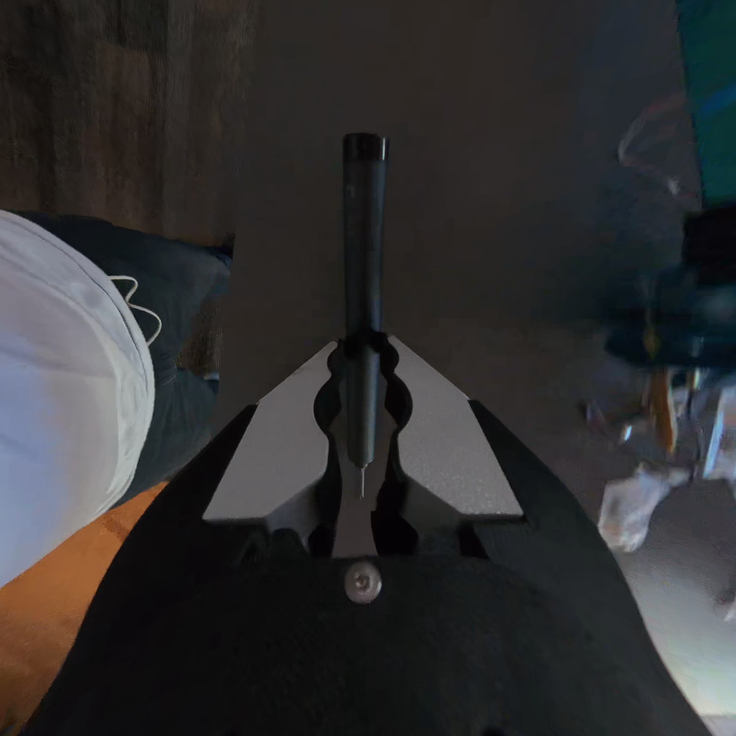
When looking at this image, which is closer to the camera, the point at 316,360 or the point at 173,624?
the point at 173,624

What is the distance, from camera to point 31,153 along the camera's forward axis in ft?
3.07

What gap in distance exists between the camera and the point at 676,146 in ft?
0.51

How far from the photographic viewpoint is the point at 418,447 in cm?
8.0

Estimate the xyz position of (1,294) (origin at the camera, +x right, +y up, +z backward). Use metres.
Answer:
(-0.255, 0.051, -0.215)

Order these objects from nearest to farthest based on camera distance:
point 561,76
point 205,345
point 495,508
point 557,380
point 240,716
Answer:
1. point 240,716
2. point 495,508
3. point 561,76
4. point 557,380
5. point 205,345

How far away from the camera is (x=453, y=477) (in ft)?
0.24

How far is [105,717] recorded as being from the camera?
0.04m

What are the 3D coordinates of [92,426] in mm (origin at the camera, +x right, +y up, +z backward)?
(-242, -51, -271)

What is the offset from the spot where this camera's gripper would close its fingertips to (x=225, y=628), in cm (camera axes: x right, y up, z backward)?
(-1.9, -5.1, 10.8)

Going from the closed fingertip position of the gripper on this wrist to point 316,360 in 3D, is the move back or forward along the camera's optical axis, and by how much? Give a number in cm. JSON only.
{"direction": "back", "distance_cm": 3.8}

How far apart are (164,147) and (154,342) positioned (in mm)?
917

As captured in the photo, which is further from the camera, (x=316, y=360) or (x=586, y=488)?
(x=586, y=488)

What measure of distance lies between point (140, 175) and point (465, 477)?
4.386 feet

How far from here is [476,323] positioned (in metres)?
0.17

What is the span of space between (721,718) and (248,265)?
650mm

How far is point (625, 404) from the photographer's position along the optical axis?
0.20 m

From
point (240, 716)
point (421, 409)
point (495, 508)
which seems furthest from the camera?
point (421, 409)

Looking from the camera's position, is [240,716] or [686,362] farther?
[686,362]

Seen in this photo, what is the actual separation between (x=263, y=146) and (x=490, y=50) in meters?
0.11

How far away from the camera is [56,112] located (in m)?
0.92

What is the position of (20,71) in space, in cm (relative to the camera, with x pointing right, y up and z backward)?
(-99.4, 84.8, -88.2)

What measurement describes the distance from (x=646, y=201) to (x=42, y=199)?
1.49 metres

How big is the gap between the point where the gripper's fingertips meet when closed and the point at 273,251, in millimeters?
64

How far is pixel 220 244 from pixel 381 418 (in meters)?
1.10

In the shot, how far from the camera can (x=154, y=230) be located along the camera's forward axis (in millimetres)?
1023

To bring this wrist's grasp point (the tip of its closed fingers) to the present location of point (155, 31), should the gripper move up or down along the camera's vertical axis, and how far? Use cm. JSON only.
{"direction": "up", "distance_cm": 95.3}
